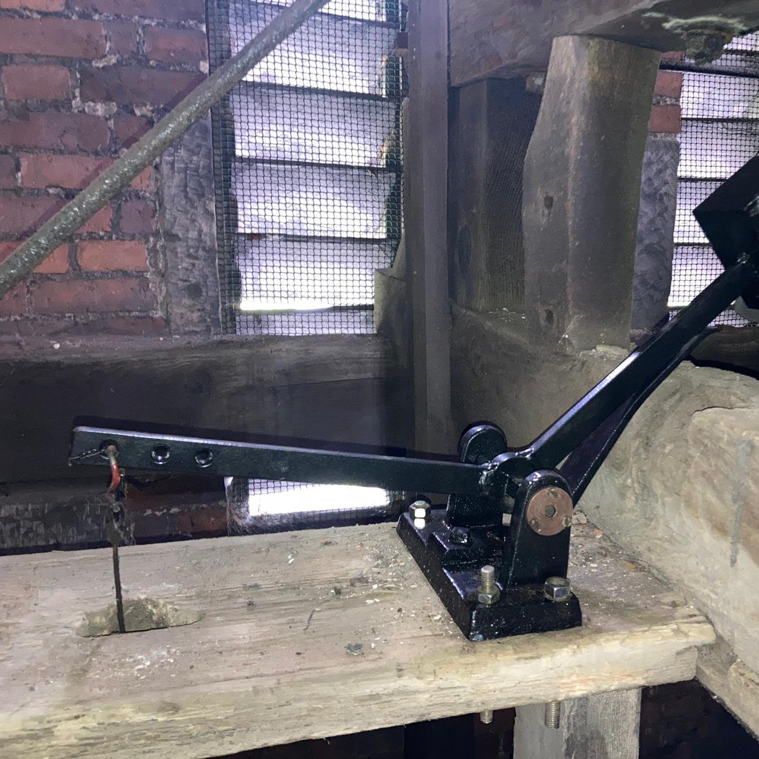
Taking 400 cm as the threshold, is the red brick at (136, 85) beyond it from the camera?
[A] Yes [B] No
B
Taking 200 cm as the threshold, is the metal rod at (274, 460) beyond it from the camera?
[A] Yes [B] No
B
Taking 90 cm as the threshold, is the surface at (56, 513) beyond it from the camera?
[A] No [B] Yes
B
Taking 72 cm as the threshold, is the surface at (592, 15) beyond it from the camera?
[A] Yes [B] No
A
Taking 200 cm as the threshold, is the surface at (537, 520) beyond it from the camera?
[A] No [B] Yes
A
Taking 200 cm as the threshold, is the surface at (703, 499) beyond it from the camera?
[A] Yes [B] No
B
